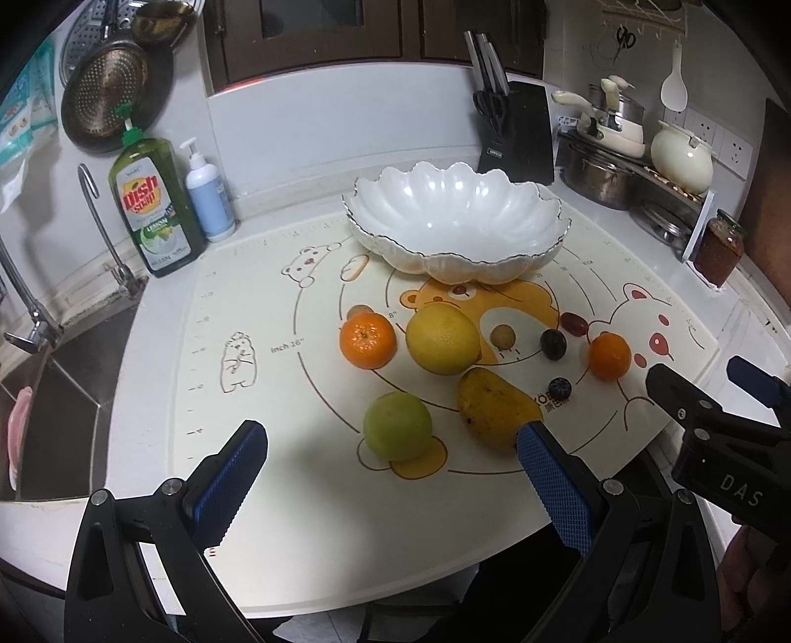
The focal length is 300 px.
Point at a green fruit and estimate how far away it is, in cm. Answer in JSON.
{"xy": [396, 425], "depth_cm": 19.0}
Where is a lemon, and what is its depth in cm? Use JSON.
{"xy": [443, 342], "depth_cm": 22.4}
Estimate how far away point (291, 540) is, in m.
0.17
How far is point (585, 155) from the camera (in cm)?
48.1
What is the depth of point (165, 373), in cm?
26.7
